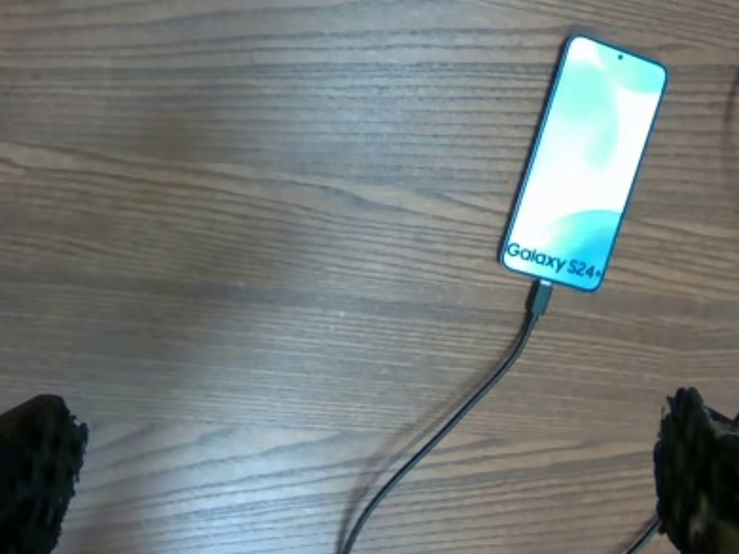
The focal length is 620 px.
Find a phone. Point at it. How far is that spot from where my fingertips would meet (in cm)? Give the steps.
Where the fingertips would meet: pixel (370, 431), depth ≈ 9.5 cm
Phone: pixel (609, 86), depth ≈ 39.9 cm
Ahead = object depth - fingertip depth = 39.9 - 9.5 = 30.4 cm
Right of the fingertips ≈ 15.2 cm
Down from the fingertips ≈ -11.6 cm
Total distance = sqrt(ahead^2 + right^2 + down^2) = sqrt(30.4^2 + 15.2^2 + (-11.6)^2) = 35.9 cm
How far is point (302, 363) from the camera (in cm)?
39.2
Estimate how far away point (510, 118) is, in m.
0.398
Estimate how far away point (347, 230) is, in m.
0.387
